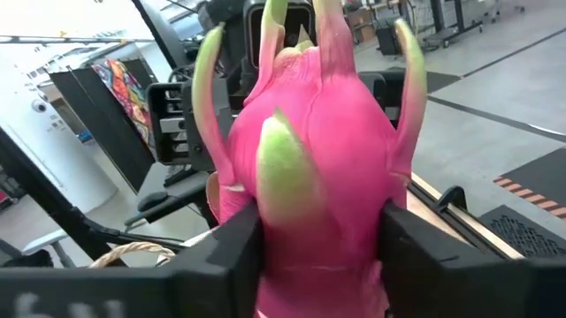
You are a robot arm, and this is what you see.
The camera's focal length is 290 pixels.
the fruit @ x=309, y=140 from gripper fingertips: 0.033m
